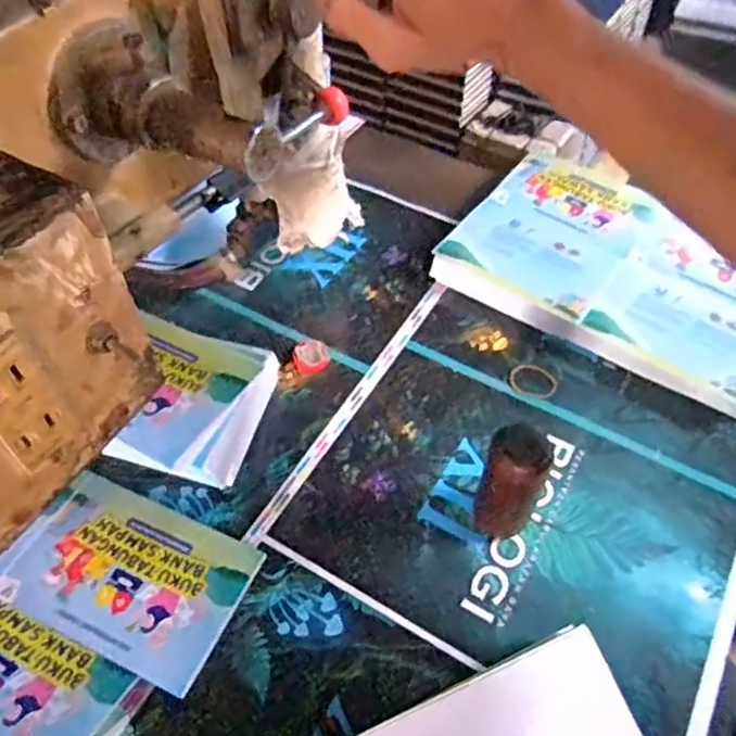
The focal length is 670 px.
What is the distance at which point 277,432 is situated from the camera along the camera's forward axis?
557 mm

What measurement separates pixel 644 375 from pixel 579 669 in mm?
269

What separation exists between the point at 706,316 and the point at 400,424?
296 mm

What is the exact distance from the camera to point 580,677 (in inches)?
16.78

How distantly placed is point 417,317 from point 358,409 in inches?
4.92

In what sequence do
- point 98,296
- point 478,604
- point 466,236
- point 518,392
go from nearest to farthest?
point 98,296, point 478,604, point 518,392, point 466,236

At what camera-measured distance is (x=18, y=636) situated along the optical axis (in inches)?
17.25

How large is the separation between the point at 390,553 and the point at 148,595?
0.569 ft

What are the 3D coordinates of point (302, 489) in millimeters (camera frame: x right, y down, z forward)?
(-52, 95, 528)

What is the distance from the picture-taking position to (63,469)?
0.314m

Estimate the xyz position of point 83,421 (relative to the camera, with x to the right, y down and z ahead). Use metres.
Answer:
(-0.135, 0.025, 0.316)

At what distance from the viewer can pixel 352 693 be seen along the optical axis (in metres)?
0.436

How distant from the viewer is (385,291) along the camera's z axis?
66.2cm

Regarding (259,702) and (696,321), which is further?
(696,321)

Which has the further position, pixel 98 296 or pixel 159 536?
pixel 159 536

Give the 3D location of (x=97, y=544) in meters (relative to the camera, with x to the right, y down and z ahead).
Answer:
(-0.198, 0.129, 0.489)

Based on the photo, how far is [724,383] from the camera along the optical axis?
555 mm

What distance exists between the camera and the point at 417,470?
1.765ft

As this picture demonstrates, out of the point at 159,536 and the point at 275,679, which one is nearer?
the point at 275,679

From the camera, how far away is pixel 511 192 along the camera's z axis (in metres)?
0.709

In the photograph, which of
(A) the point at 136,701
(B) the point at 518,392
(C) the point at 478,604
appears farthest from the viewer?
(B) the point at 518,392

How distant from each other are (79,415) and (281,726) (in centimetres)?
24.5

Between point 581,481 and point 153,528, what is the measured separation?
333mm
